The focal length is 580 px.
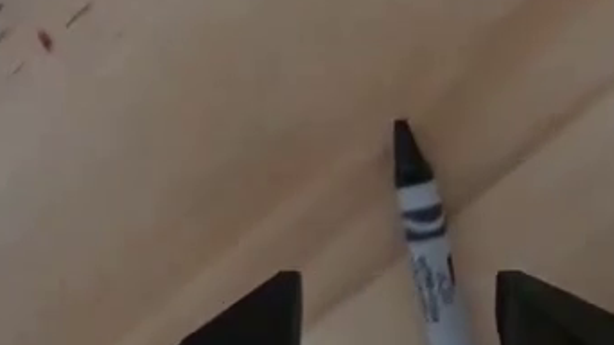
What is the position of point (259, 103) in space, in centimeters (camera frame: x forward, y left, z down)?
(12.4, 1.0, -1.4)

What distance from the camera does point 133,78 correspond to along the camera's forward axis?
130 millimetres

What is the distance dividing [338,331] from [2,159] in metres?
0.09

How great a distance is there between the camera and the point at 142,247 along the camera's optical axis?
0.438 ft

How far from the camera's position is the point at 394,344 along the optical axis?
4.87 inches

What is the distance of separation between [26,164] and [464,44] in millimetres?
100

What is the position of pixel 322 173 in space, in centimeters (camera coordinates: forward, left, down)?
(12.3, -0.3, 0.0)

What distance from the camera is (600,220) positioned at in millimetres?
112

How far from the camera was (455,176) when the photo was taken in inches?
4.61

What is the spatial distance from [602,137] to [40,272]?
127mm

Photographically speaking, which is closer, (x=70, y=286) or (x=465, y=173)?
(x=465, y=173)

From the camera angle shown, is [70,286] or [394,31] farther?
[70,286]

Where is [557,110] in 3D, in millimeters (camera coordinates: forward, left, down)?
(111, -50, -12)

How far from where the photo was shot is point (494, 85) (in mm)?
114

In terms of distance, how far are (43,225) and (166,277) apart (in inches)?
1.23

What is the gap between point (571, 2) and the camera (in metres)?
0.11

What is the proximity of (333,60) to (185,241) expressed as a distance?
5.1 centimetres

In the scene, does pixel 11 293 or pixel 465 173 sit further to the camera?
pixel 11 293

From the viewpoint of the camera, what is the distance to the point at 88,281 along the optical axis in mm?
137

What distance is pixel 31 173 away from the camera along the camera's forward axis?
137 millimetres

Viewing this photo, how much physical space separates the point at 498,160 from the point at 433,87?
0.02 m
